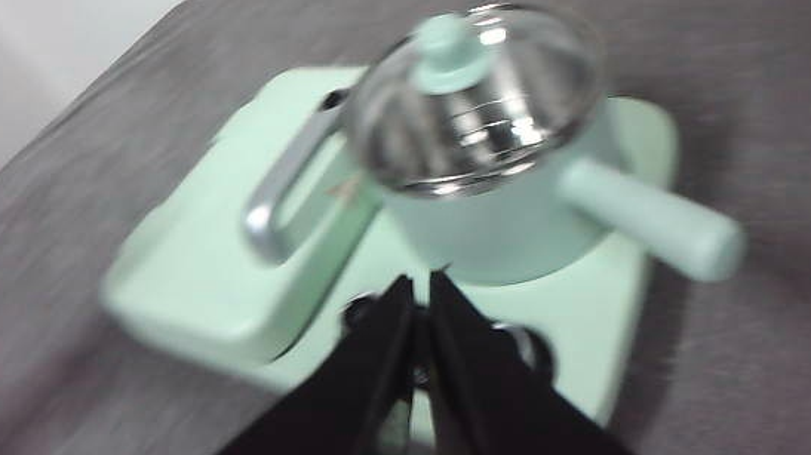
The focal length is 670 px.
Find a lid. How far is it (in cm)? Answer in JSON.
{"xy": [490, 86], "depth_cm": 38.5}
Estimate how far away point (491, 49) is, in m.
0.37
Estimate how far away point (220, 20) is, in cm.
99.8
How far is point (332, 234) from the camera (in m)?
0.44
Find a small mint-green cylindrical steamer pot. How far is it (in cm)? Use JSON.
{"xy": [503, 175], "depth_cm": 33.1}
